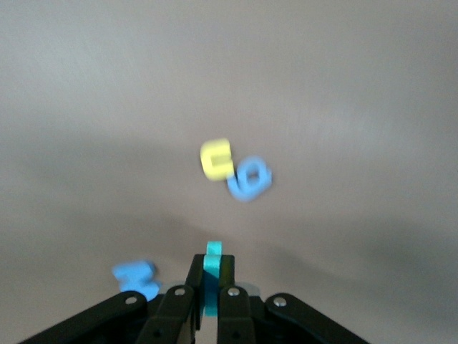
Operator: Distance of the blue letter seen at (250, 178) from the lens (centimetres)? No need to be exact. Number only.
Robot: 22
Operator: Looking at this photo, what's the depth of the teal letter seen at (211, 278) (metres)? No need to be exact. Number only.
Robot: 0.14
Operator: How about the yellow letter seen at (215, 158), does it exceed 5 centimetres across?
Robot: nope
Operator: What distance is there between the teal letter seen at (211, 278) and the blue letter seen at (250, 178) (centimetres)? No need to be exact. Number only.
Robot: 10
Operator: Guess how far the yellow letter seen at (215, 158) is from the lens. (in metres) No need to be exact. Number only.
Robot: 0.22
